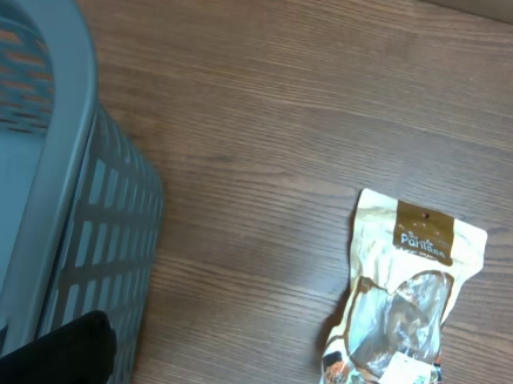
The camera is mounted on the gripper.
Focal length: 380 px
Quick one: is the grey slatted basket at [44, 186] leftward of the tool tip? yes
How far must I translate sideways so my jaws align with the snack bag at [416, 249] (centimeters)? right 12.2 centimeters
gripper pushed 10 centimeters where it points... still short of the grey slatted basket at [44, 186]? no
